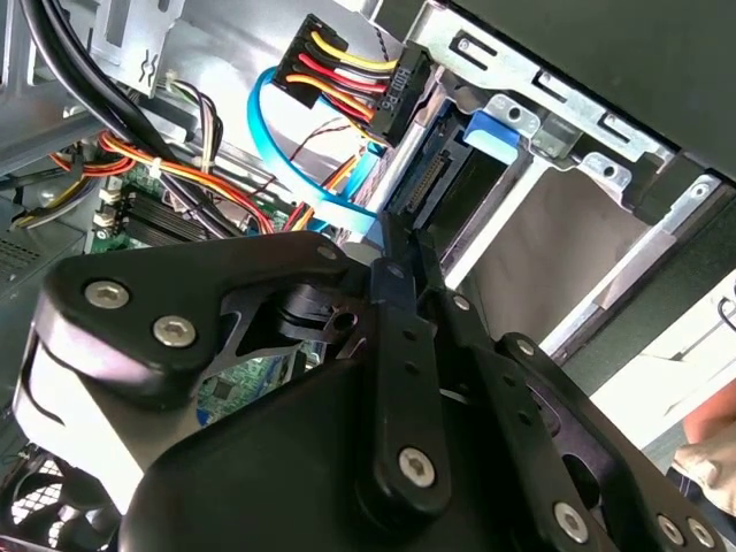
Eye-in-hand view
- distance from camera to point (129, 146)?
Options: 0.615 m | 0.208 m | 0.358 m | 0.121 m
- 0.208 m
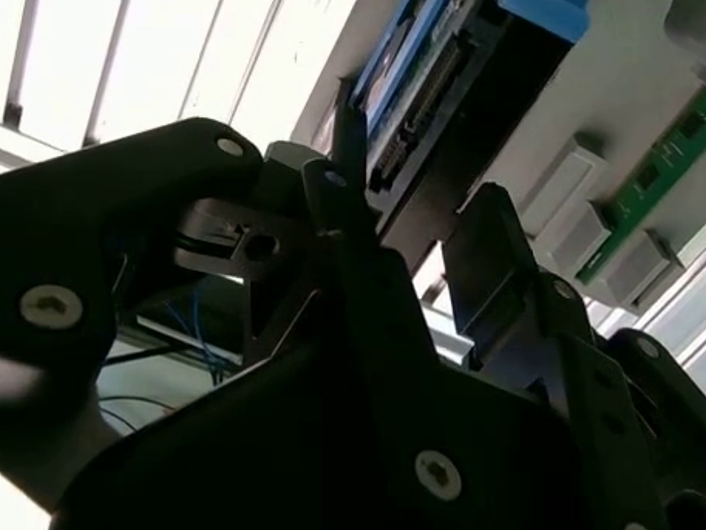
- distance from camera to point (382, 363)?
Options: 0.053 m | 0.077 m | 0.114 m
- 0.077 m
